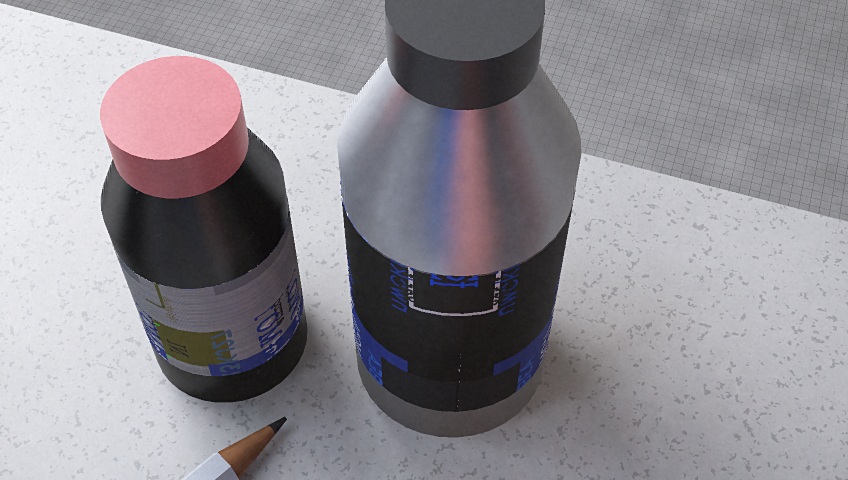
> What distance is there between the bottle at pixel [202, 230] and the surface at [608, 310]?
12.8cm
> What distance is there between the surface at [358, 245] and the surface at [261, 323]?
4.6cm
> What distance is there between the surface at [169, 241] and the surface at [189, 245]?
0.4cm
> What distance is there between the surface at [640, 178] and the surface at [468, 157]?
14.5cm
> How far does the surface at [261, 323] lie from the point of view of this shot?
28.2cm
> Check which of the surface at [640, 178] and the surface at [169, 241] is farther from the camera.
The surface at [640, 178]
